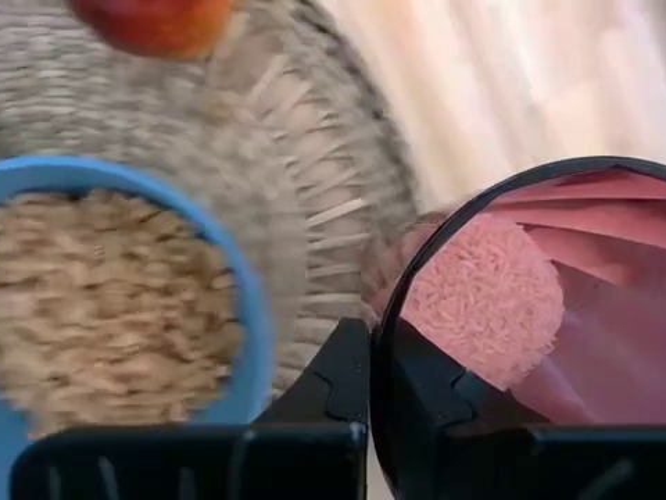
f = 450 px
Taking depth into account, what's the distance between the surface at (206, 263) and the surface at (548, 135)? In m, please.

0.210 metres

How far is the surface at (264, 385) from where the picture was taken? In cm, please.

18.3 centimetres

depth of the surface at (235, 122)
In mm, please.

236 millimetres

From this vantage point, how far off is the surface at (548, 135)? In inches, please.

10.5 inches

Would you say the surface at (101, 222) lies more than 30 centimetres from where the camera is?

no

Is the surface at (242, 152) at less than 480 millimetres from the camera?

yes

